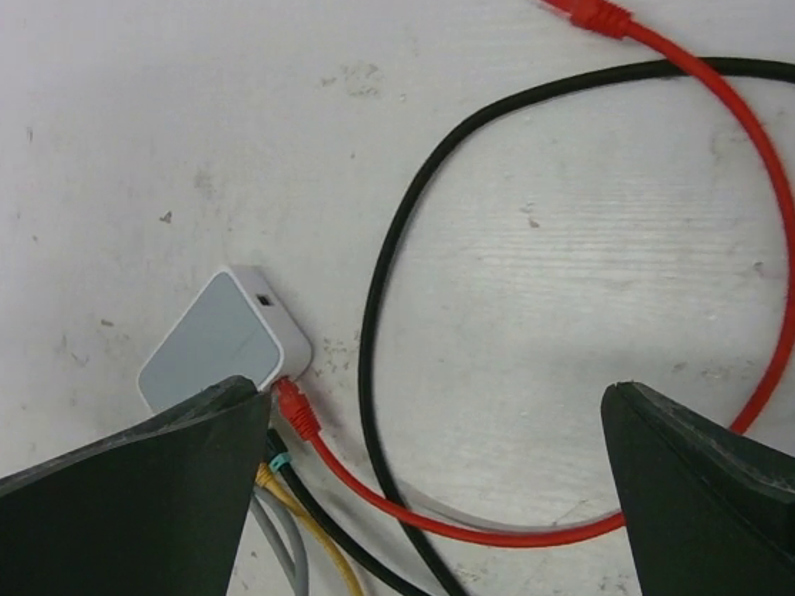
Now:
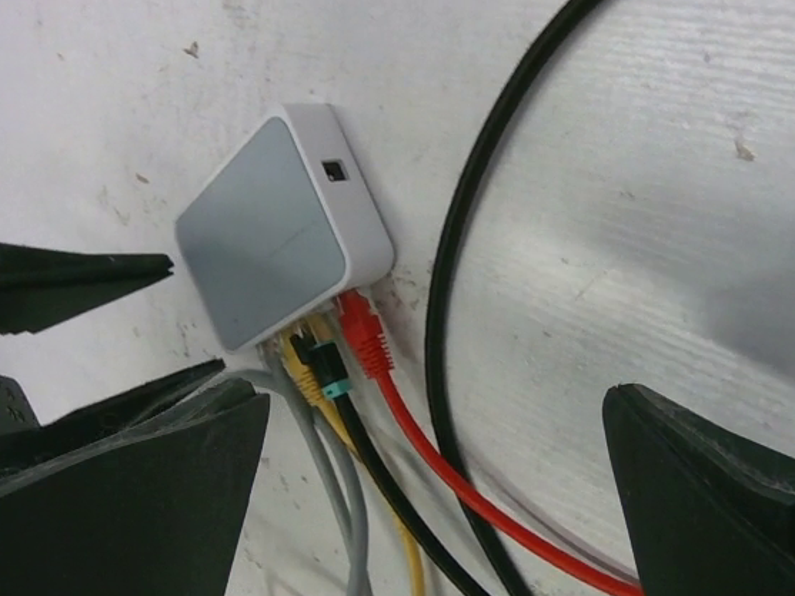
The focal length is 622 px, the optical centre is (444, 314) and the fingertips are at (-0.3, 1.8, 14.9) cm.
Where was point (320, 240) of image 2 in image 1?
[259, 343]
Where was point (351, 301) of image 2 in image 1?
[285, 385]
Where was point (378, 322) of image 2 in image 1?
[306, 399]
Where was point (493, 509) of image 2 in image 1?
[422, 518]
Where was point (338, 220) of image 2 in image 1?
[272, 326]
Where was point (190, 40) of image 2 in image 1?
[165, 211]
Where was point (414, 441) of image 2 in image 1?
[346, 480]
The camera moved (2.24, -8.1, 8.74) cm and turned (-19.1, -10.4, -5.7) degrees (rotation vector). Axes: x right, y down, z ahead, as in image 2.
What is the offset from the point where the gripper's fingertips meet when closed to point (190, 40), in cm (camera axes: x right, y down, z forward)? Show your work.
Match in image 1: (165, 211)
Lens distortion: small
With the camera's turn undone = (165, 211) rotated by (19.1, 10.4, 5.7) degrees = (290, -34)
Shift in x = 290 − 190 = 100 px
Pixels from centre = 290 − 444 = -154 px
Depth = (focal length × move right − pixels from centre × move ahead) / shift = (622 × 2.24 − (-154) × 8.74) / 100 = (1393.28 − (-1345.96)) / 100 = 2739.24 / 100 = 27.4 cm
Right of the camera ≈ -11.3 cm
Down from the camera ≈ -12.2 cm
Offset = (right, down, depth) − fingertips = (-11.3, -12.2, 27.4) − (-0.3, 1.8, 14.9) = (-11.0, -14.0, 12.5) cm
Would closing now pinch that exact spot? no
